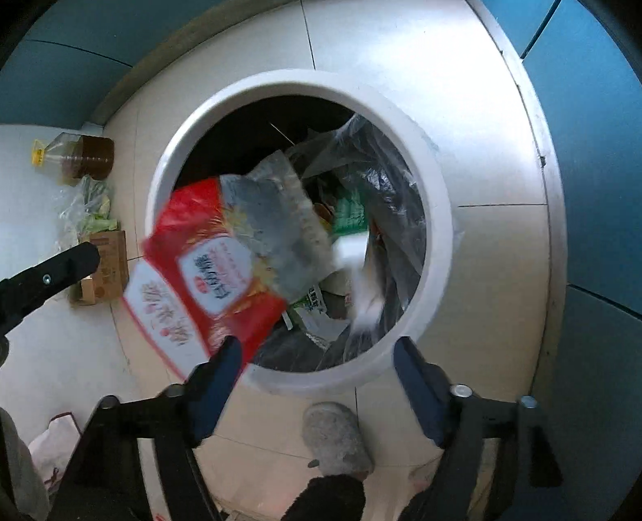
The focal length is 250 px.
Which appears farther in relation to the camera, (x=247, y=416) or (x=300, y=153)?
(x=247, y=416)

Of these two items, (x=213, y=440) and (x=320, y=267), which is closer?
(x=320, y=267)

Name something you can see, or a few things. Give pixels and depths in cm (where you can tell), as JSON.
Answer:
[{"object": "white round trash bin", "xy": [438, 225], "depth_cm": 12.5}, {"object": "grey slipper", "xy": [335, 437], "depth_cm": 35.9}, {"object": "oil bottle", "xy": [86, 156]}]

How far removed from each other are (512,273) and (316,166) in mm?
321

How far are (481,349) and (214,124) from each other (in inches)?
17.78

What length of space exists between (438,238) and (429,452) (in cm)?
49.7

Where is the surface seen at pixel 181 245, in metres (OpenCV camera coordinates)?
(-0.092, -0.011, 0.147)

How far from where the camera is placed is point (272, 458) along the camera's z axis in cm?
48.9

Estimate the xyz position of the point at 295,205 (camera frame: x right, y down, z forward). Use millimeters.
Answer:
(-21, -45, 200)

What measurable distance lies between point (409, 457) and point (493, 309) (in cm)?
35.5

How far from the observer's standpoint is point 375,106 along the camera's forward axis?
124 millimetres

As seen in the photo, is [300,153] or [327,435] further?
[327,435]

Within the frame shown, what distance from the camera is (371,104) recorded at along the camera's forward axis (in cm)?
12.4

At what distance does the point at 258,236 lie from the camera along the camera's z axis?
17.9 centimetres

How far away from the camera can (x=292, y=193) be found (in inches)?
7.84

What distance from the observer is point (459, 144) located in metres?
0.298

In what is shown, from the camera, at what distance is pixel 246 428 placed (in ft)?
1.617

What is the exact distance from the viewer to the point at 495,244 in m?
0.301
